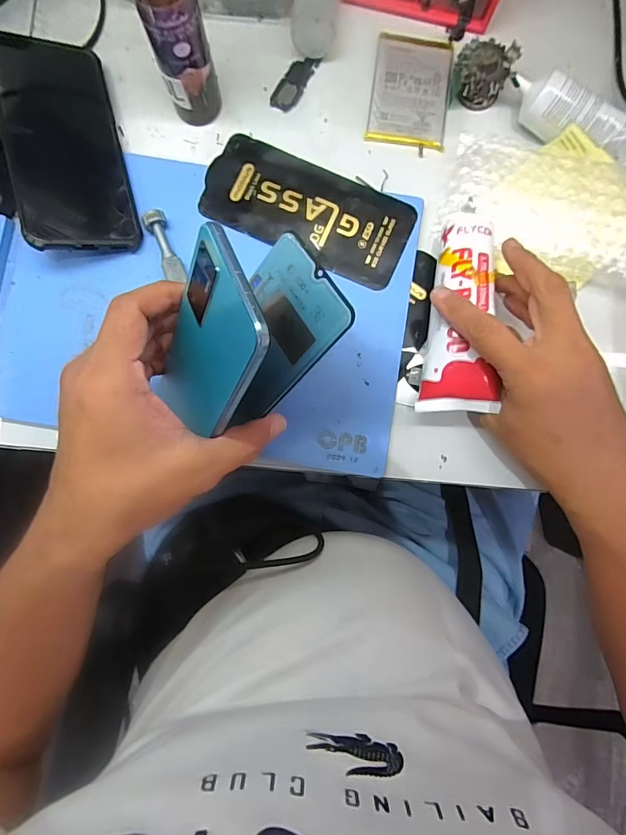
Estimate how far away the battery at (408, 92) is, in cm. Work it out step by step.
Opposite edges: (419, 38), (404, 145)
True span ~ 8.9 cm
Span in pixels = sqrt((419 - 404)**2 + (145 - 38)**2) = 108 px
Focal length ~ 430 px
Distance = focal length * true span / span in pixels = 430 * 8.9 / 108 = 35.4 cm
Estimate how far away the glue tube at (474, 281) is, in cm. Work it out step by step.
Opposite edges: (462, 212), (458, 410)
True span ~ 14.2 cm
Span in pixels = sqrt((462 - 458)**2 + (410 - 212)**2) = 198 px
Distance = focal length * true span / span in pixels = 430 * 14.2 / 198 = 30.8 cm
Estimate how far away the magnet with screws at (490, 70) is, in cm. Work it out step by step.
Opposite edges: (480, 38), (480, 111)
True span ~ 5.8 cm
Span in pixels = 111 - 38 = 73 px
Distance = focal length * true span / span in pixels = 430 * 5.8 / 73 = 34.2 cm
